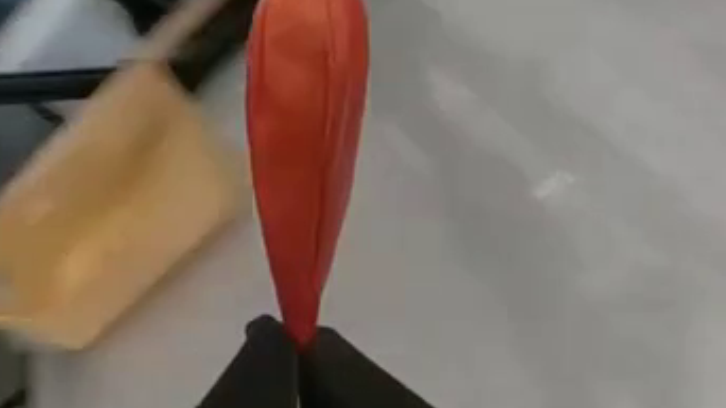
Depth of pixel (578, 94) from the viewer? Approx. 13.8 inches.
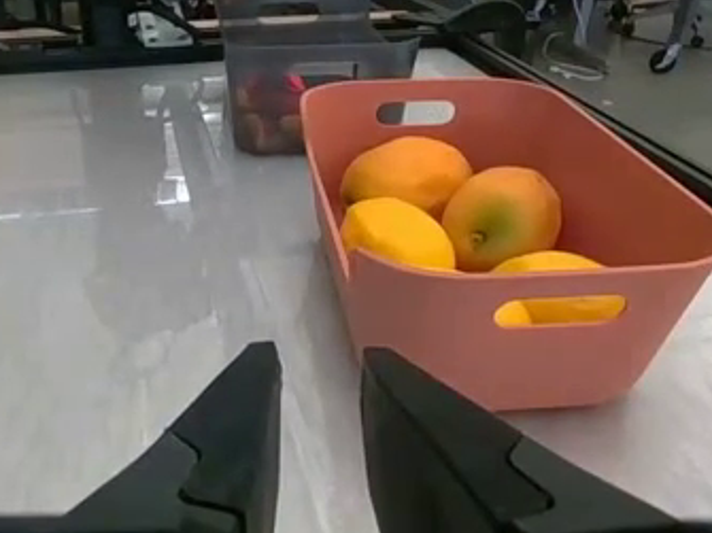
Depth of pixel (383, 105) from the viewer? Approx. 16.0 inches.
